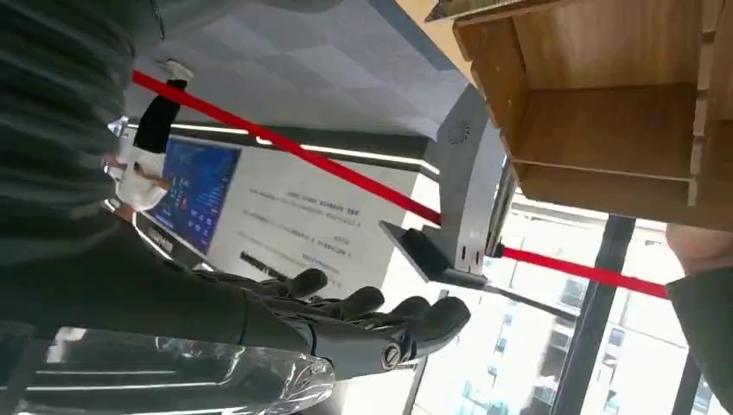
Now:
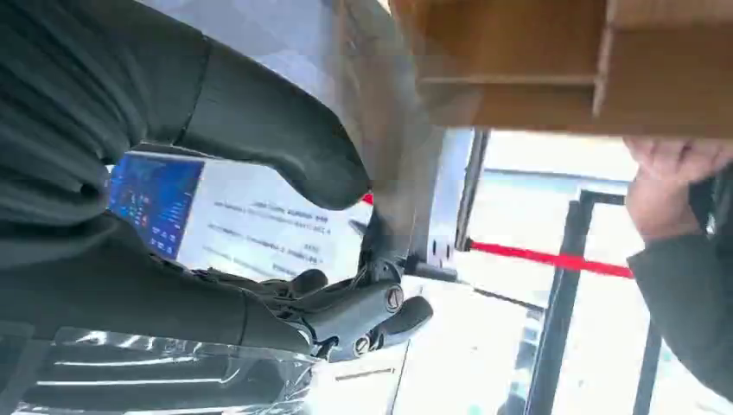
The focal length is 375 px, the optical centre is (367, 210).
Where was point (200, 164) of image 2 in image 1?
[238, 151]
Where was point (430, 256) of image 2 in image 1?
[458, 261]
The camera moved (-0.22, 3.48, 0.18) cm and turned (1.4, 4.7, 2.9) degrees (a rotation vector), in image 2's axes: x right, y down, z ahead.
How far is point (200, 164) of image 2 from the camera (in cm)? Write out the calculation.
Same point in image 1: (238, 151)
Lens distortion: small
Corrected for the turn = (238, 151) rotated by (-1.4, -4.7, -2.9) degrees = (200, 166)
Disparity in y = 166 − 164 = 2 px, too small to triangulate
Depth ≈ 524.1 cm
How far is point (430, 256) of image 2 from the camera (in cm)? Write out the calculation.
Same point in image 1: (458, 261)
Lens distortion: small
Corrected for the turn = (458, 261) rotated by (-1.4, -4.7, -2.9) degrees = (429, 266)
Disparity in y = 266 − 256 = 10 px
Pixels from centre = 266 − 210 = 56 px
Depth = (focal length × move down − pixels from centre × move ahead) ÷ disparity = (375 × 3.48 − 56 × 0.18) ÷ 10 = (1305 − 10.08) ÷ 10 = 1294.92 ÷ 10 = 129.5 cm
